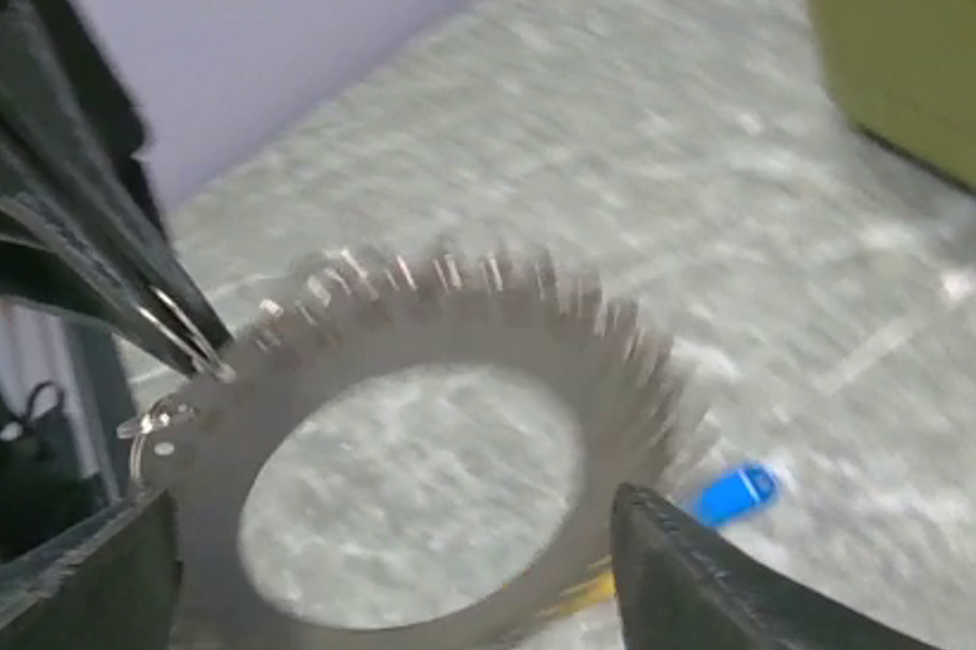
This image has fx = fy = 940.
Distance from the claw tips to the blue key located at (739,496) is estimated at 0.318 meters.
